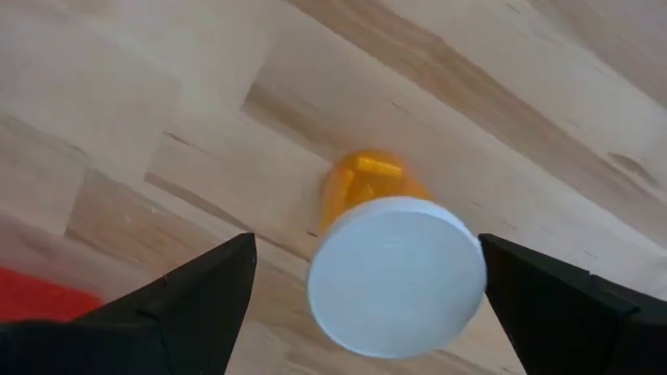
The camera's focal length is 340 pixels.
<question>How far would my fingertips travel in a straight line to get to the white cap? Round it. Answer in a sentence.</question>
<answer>The Euclidean distance from the gripper fingertips to the white cap is 3 cm.</answer>
